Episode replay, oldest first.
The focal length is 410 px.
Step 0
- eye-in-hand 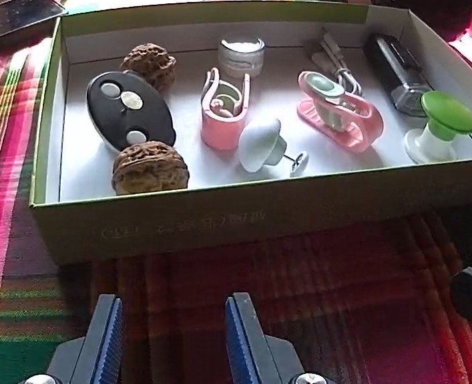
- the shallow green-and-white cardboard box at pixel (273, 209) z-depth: 142mm
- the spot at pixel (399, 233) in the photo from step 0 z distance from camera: 172mm
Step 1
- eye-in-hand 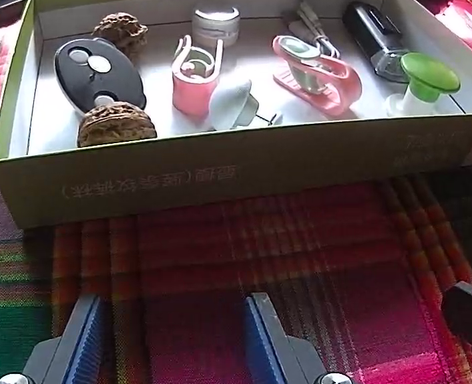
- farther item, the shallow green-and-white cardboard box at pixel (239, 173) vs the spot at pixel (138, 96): the spot at pixel (138, 96)
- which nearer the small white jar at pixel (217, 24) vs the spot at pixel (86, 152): the spot at pixel (86, 152)
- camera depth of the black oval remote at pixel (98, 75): 164mm
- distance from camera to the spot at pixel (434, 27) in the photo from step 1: 222mm
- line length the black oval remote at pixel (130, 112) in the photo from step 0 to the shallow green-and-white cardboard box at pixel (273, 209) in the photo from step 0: 76mm
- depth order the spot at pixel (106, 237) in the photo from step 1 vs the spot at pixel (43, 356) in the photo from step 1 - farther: the spot at pixel (106, 237) in the photo from step 1
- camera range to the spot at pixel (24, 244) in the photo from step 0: 148mm
